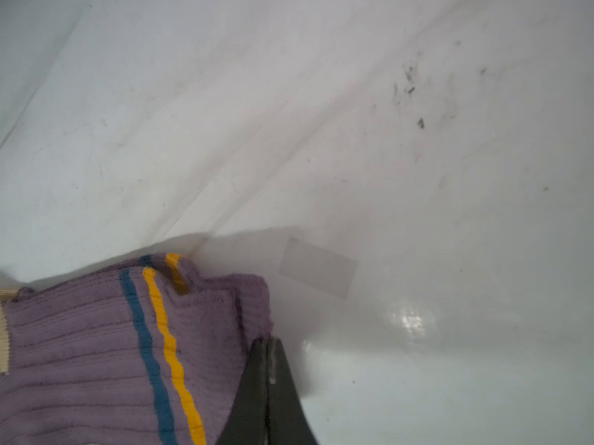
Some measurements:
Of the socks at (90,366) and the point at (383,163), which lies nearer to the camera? the point at (383,163)
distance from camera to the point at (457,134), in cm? 10.4 cm
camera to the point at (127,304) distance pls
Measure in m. 0.121 m
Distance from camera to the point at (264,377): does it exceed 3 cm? yes
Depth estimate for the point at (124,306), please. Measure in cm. 12.2 cm
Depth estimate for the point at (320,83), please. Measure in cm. 10.5 cm
